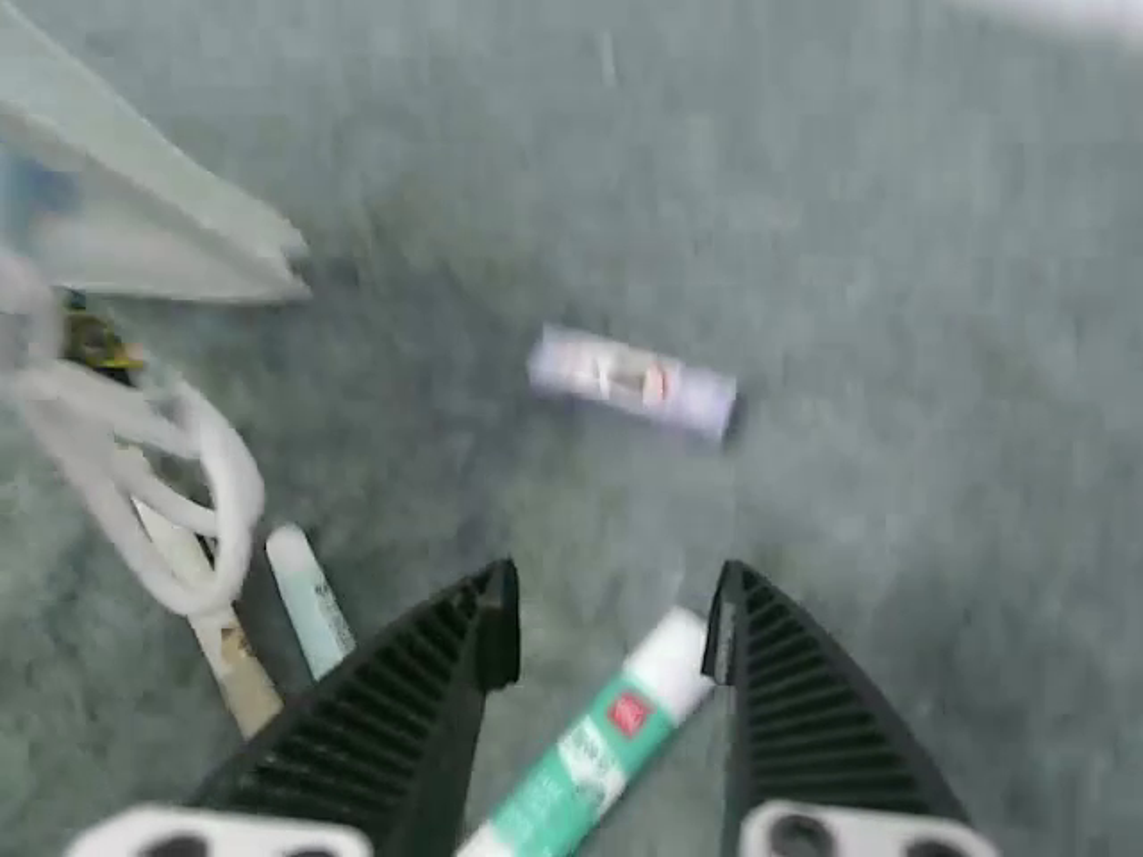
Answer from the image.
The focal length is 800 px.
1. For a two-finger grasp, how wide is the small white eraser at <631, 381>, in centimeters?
~2.1 centimeters.
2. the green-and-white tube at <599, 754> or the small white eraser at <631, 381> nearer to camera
The green-and-white tube.
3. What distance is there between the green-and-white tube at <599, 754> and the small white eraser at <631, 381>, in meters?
~0.106 meters.
